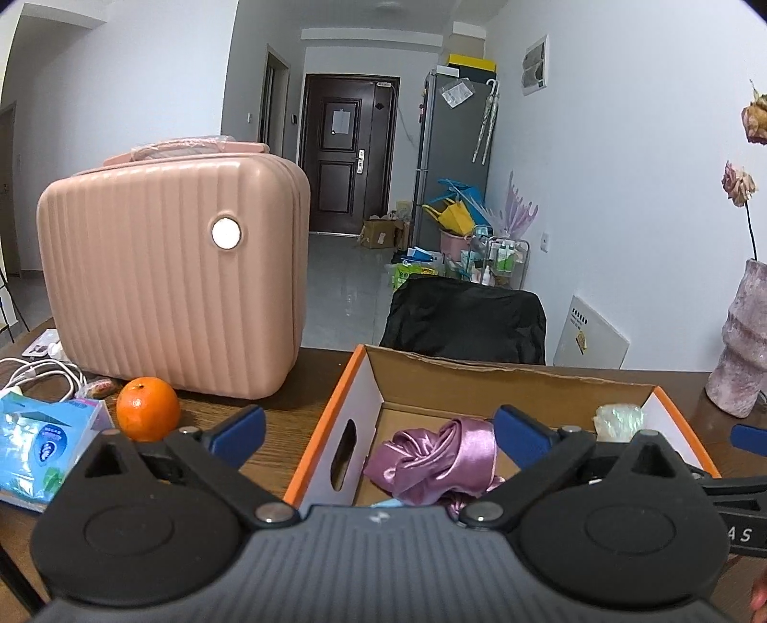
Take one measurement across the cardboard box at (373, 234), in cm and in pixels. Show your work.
Actual size ≈ 39.8 cm
Endpoints: (360, 234), (394, 234)
Size in pixels = 394 - 360 = 34 px
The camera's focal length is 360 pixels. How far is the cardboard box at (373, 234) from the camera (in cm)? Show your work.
Distance from the camera = focal length · actual size / size in pixels = 360 · 39.8 / 34 = 421.4 cm
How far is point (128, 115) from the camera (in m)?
1.92
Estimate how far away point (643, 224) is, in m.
0.89
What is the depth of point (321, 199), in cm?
438.8
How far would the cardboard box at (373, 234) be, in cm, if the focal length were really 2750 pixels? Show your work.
Distance from the camera = focal length · actual size / size in pixels = 2750 · 39.8 / 34 = 3219.1 cm
